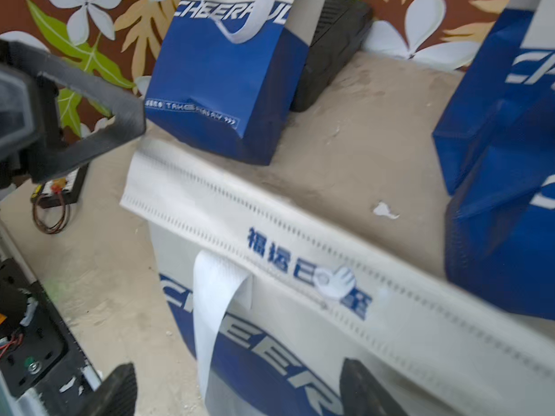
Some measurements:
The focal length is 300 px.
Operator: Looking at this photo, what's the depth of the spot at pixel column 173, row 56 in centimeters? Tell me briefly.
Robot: Estimated at 44.1 centimetres.
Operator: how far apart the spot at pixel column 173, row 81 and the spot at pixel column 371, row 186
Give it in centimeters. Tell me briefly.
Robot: About 32.3 centimetres, straight-line.
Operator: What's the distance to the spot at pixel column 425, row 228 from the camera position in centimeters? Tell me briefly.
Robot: I'd say 41.4 centimetres.
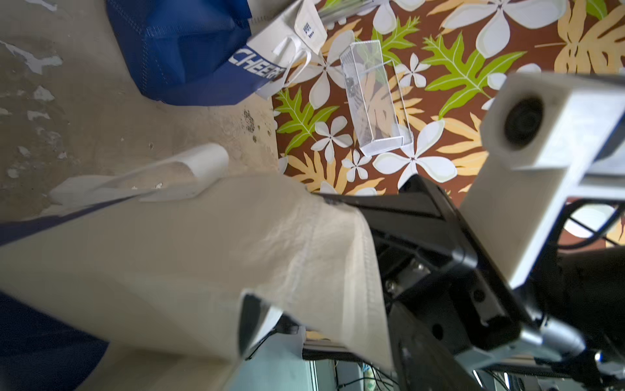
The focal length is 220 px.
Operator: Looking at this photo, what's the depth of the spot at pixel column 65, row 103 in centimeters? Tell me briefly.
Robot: Estimated at 23.9 centimetres.
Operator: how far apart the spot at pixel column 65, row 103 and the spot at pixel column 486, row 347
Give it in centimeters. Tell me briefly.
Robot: About 40.5 centimetres, straight-line.
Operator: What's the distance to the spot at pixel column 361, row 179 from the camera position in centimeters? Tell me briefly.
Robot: I'd say 70.8 centimetres.
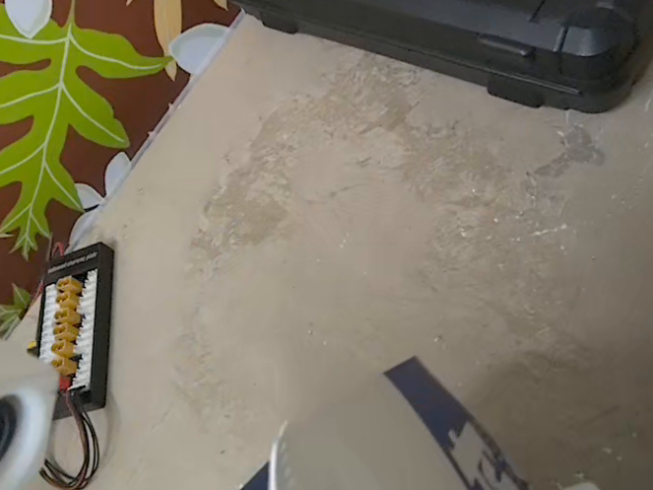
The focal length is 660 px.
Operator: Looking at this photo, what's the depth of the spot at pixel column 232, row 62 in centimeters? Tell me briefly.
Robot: Estimated at 62.9 centimetres.
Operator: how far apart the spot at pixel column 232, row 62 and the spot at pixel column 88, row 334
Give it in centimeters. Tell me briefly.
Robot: About 27.2 centimetres, straight-line.
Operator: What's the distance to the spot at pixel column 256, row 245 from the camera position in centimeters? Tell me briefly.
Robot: I'd say 53.3 centimetres.
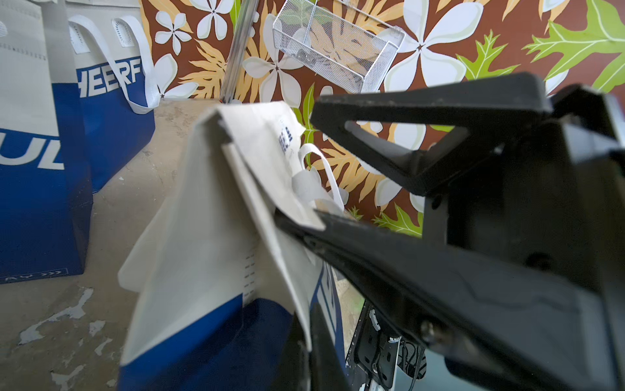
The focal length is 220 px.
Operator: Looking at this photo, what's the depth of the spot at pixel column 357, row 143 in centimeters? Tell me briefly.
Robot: Estimated at 10.9 centimetres.
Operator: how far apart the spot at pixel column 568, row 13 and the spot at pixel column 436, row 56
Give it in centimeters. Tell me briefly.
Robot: About 20.7 centimetres, straight-line.
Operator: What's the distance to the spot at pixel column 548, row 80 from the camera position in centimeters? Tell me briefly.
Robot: I'd say 42.8 centimetres.
